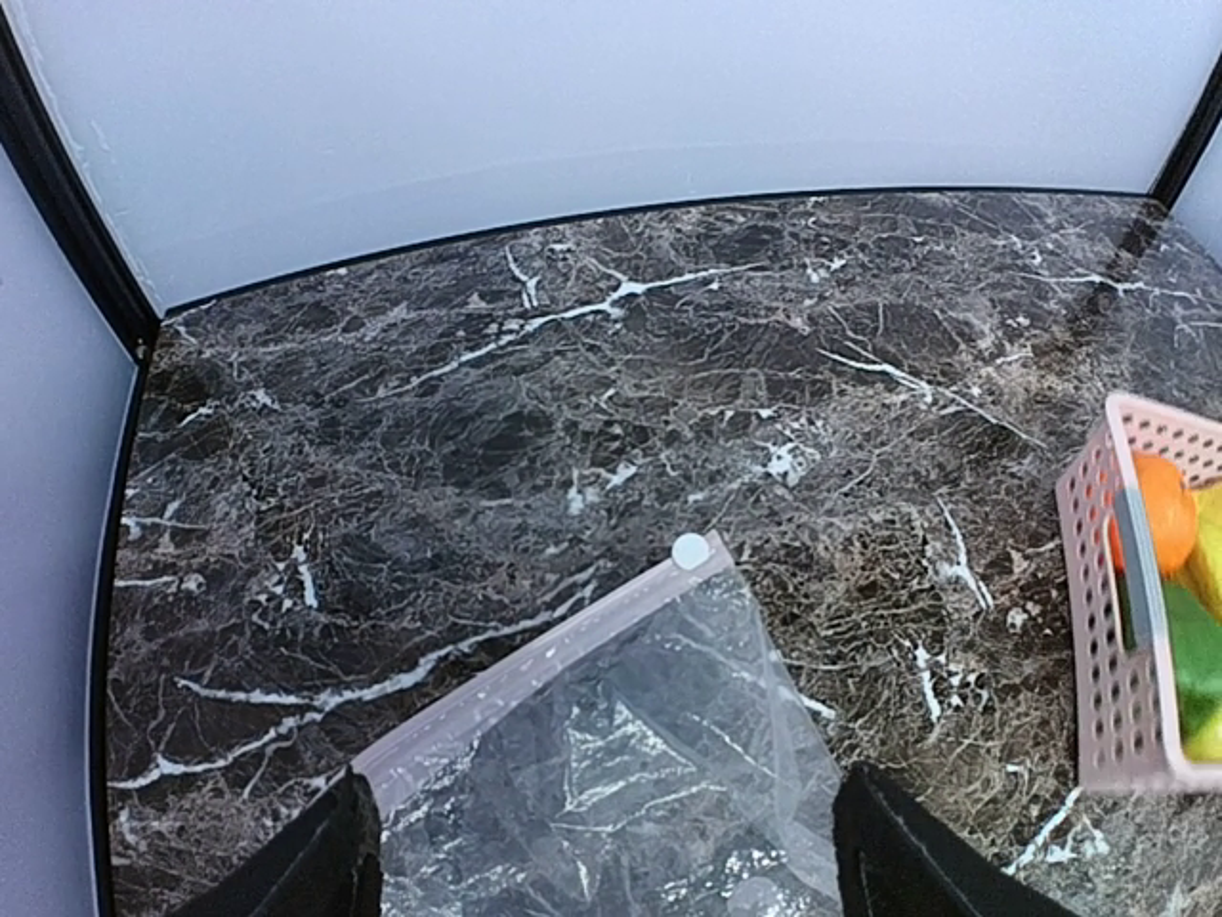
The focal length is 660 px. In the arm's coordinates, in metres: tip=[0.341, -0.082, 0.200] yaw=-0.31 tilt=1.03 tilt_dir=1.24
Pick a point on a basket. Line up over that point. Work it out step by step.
Basket: pixel (1131, 749)
Going straight down, the gripper lands at: (599, 846)
Error right in the picture: about 0.246 m
Error up in the picture: about 0.002 m
Picture right, in the arm's axes = (cos(yaw), sin(yaw)) = (cos(-0.31), sin(-0.31)) = (0.952, -0.305)
Picture up, in the arm's axes = (-sin(yaw), cos(yaw)) = (0.305, 0.952)
Move = error right * picture right + error up * picture up = 0.246 * (0.952, -0.305) + 0.002 * (0.305, 0.952) = (0.235, -0.073) m
New position = tip + move = (0.341, -0.082) + (0.235, -0.073) = (0.576, -0.155) m
Length of the move = sqrt(0.235^2 + (-0.073)^2) = 0.246 m
Lined up before the move (within 0.02 m)? 0.246 >= 0.02, so no
